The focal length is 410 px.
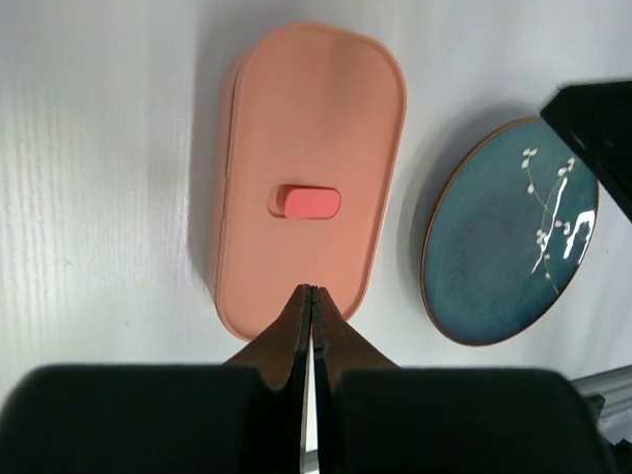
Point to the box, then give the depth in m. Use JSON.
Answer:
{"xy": [318, 114], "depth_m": 0.223}

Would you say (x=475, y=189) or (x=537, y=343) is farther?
(x=537, y=343)

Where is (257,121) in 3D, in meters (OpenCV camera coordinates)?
(-0.030, -0.060, 0.211)

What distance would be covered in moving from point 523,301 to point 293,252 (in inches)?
11.13

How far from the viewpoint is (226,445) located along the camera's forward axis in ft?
0.097

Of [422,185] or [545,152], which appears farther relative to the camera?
[545,152]

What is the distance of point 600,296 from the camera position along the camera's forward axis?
50.6cm

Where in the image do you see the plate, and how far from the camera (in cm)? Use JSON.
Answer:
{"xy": [504, 233], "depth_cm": 38.0}

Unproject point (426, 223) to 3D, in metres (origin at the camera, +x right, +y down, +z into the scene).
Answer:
(0.094, -0.012, 0.347)

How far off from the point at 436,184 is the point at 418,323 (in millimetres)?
133

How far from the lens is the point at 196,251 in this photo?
0.271 meters

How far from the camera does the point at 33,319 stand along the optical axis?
0.797 feet

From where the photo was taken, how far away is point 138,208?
248mm

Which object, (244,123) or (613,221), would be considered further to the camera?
(613,221)

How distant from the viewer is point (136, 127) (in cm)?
23.3

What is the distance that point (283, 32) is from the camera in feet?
0.659

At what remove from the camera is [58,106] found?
215 mm

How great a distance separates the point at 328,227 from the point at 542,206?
0.830 feet

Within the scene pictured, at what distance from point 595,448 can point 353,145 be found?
22.0 centimetres
